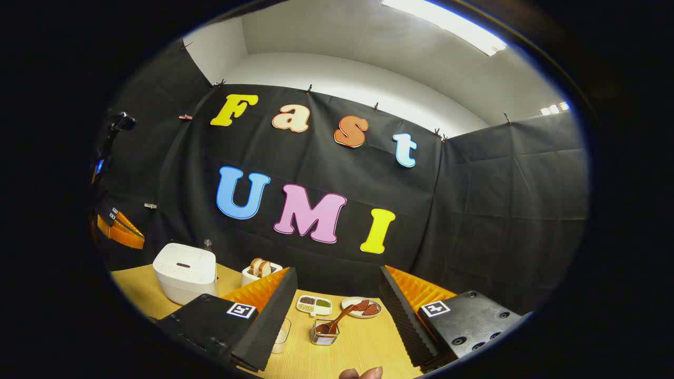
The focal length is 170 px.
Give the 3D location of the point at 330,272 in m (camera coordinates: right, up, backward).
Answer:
(-0.043, -0.523, -0.880)

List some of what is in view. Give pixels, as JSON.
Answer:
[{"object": "cooker", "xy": [184, 271]}, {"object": "spoon", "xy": [332, 325]}]

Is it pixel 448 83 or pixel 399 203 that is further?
pixel 448 83

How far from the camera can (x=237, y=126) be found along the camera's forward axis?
862 mm

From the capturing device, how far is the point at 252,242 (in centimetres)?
84.1

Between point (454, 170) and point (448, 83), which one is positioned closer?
point (454, 170)

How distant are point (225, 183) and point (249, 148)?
28.0 centimetres

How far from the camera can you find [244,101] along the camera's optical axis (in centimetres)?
87.5

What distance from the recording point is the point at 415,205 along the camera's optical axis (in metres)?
1.04

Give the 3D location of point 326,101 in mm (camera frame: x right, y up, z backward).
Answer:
(-87, 738, -1037)

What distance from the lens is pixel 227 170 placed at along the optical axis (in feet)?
2.75

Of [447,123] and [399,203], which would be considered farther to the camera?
[447,123]

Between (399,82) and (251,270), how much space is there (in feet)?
7.21

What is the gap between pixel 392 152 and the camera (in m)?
1.08

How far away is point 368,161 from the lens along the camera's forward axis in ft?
3.38

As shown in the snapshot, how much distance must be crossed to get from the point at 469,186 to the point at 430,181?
12.32 inches

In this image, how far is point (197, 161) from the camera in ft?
2.50

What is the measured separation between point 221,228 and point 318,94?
120.6 centimetres
